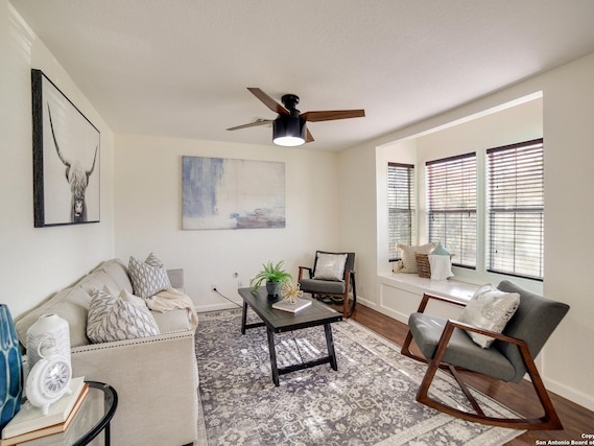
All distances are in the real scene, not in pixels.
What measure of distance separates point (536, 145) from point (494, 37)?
178cm

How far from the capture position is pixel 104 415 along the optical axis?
1.10m

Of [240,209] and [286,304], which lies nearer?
[286,304]

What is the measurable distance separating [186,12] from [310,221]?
3.41m

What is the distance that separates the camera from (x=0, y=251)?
1.25 meters

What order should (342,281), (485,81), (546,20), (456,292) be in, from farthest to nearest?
(342,281) → (456,292) → (485,81) → (546,20)

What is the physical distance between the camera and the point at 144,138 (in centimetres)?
359

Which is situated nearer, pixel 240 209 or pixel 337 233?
pixel 240 209

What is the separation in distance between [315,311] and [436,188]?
270cm

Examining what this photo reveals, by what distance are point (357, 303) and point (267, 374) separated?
231 centimetres

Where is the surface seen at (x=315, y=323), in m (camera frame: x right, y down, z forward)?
(0.15, 0.81, 2.25)

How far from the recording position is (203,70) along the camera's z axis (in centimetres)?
203

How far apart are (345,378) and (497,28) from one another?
8.43 feet

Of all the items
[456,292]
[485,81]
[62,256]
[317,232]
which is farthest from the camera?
[317,232]

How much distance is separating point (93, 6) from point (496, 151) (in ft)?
12.5

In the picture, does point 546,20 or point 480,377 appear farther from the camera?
point 480,377

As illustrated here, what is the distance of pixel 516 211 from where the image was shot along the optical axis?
3056mm

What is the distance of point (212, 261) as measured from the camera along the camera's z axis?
3.93m

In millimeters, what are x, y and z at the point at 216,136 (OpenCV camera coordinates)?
(-1076, -1155, 3687)

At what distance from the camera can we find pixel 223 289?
398 cm

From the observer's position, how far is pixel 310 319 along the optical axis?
228 centimetres

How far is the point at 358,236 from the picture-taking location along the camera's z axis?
4.28m

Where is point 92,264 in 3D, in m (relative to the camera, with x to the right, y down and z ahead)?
(-1.95, 0.40, 2.60)
